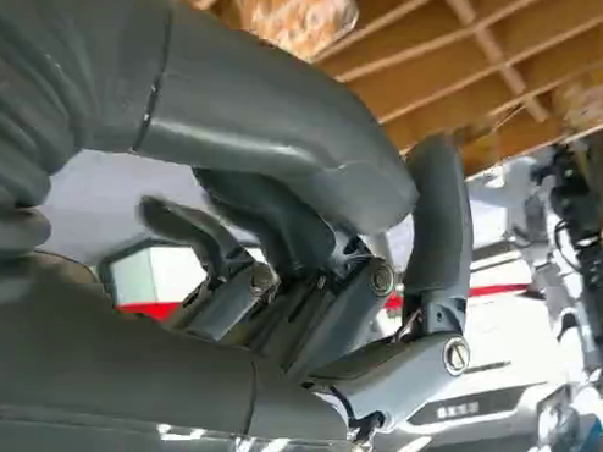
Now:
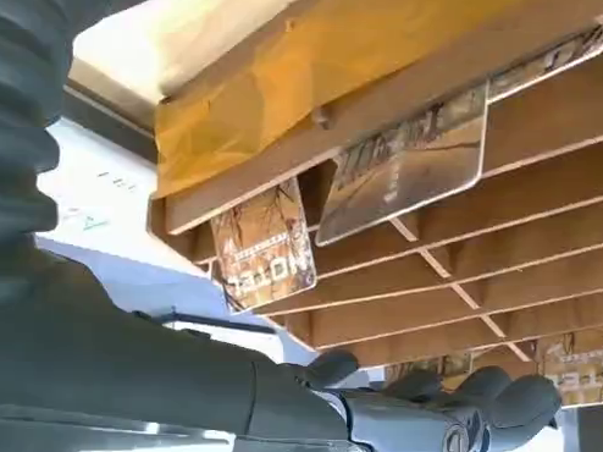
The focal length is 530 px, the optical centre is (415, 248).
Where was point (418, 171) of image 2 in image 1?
out of view
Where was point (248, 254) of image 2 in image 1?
[280, 13]
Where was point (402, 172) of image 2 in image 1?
out of view
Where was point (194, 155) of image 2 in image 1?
out of view
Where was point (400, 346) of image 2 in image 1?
[422, 122]
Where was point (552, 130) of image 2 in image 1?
out of view
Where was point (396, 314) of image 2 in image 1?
[419, 83]
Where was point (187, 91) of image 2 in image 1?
out of view
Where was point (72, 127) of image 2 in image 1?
out of view
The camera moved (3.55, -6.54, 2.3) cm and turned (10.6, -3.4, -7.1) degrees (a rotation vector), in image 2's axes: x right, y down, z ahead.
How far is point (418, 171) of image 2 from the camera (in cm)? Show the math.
Same point in image 1: out of view, so can't triangulate
Depth by eye ≈ 14.0 cm
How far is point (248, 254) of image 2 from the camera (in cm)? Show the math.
Same point in image 1: (280, 13)
Lens distortion: small
With the camera's turn undone = (280, 13) rotated by (-10.6, 3.4, 7.1) degrees = (342, 113)
Parallax in y = 113 - 254 = -141 px
Pixels from centre = 113 - 248 = -135 px
Depth = (focal length * move down - pixels from centre * move ahead) / parallax = (530 * (-6.54) - (-135) * 2.3) / (-141) = (-3466.2 - (-310.5)) / (-141) = -3155.7 / (-141) = 22.4 cm
